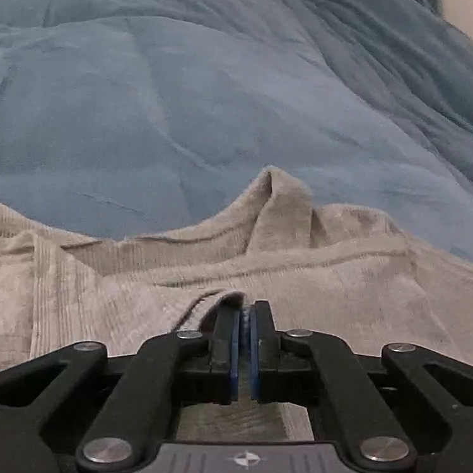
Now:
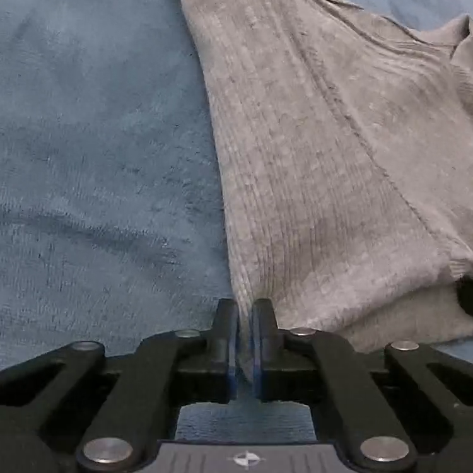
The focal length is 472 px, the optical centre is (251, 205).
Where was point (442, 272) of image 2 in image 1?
out of view
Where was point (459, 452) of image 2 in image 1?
on the gripper
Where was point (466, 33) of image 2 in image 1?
[274, 197]
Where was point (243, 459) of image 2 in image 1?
on the gripper
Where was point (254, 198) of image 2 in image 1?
out of view
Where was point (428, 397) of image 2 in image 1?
on the gripper
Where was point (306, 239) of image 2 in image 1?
out of view
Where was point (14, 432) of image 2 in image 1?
on the gripper
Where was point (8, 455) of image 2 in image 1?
on the gripper
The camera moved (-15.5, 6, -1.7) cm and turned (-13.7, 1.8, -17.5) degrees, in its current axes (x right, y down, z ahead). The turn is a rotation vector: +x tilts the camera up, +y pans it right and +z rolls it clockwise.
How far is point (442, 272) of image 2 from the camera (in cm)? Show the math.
Same point in image 1: out of view, so can't triangulate
Depth ≈ 20.1 cm
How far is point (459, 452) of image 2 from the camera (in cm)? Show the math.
Same point in image 1: it moves with the camera, so can't triangulate
Depth ≈ 5.7 cm
